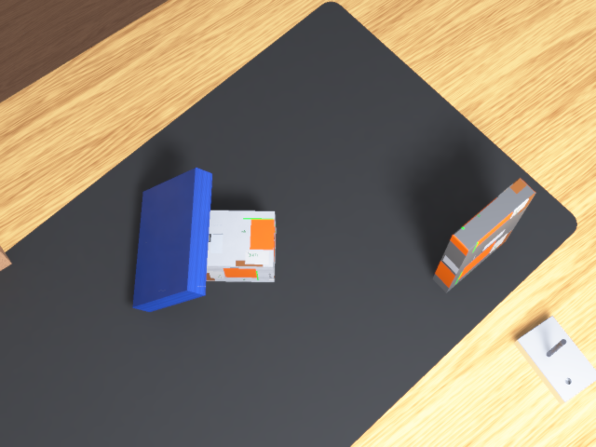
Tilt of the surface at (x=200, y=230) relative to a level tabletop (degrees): 45
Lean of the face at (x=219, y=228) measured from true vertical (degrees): 90
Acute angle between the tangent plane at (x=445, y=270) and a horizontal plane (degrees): 90
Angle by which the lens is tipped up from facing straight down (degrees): 21
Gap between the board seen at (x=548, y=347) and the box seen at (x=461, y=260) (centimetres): 8
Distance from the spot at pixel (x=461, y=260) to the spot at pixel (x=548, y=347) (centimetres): 13
